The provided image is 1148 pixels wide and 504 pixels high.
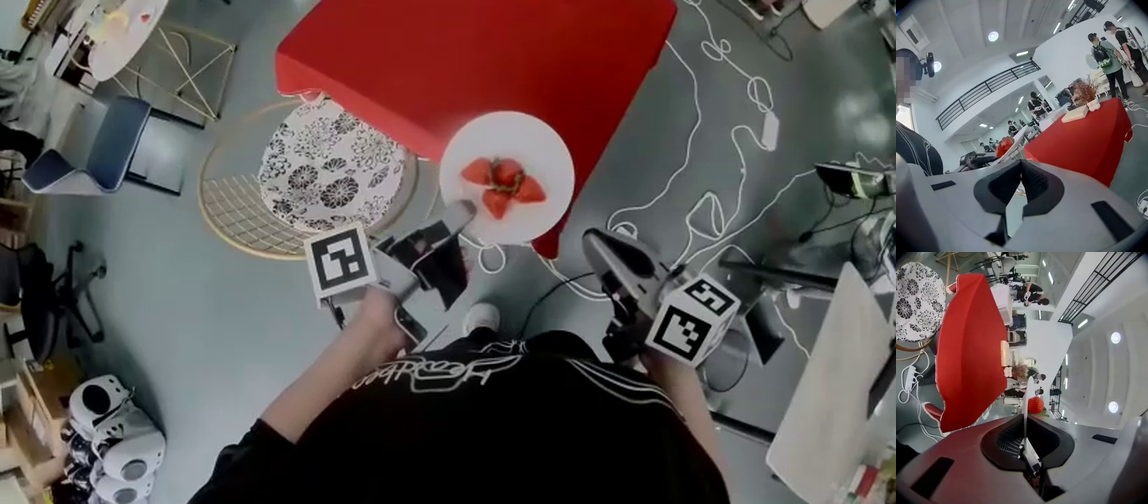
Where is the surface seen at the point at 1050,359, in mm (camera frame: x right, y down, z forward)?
(1402, -894, 3508)

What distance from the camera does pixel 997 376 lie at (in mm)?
567

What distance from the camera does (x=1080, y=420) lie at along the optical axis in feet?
15.315

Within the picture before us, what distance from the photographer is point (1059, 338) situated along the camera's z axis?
11.106 feet

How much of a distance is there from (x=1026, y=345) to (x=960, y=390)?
11.197ft

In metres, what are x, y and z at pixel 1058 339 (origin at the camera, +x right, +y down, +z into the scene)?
(1.867, -1.983, 3.387)

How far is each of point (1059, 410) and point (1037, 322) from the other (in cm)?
722.5

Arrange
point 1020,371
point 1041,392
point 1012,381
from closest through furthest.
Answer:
point 1020,371 < point 1041,392 < point 1012,381

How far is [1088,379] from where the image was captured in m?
4.326

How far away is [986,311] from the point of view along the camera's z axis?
0.306 metres

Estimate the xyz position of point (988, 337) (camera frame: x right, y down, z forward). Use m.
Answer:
(-0.190, -0.229, 0.377)

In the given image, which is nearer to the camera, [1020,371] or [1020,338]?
[1020,371]

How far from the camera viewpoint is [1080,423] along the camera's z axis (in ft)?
15.211

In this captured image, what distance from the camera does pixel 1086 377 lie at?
14.782ft

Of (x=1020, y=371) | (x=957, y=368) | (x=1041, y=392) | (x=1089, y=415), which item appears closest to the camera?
(x=957, y=368)

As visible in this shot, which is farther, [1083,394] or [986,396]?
[1083,394]

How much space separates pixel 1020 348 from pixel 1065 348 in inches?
92.96

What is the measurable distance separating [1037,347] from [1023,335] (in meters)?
1.029

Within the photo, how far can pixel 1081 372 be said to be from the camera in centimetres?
485.8

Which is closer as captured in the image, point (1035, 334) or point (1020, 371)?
point (1020, 371)

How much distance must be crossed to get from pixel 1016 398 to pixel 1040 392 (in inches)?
52.37

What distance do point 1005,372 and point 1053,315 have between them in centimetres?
396.1

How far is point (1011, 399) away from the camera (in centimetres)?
342.9
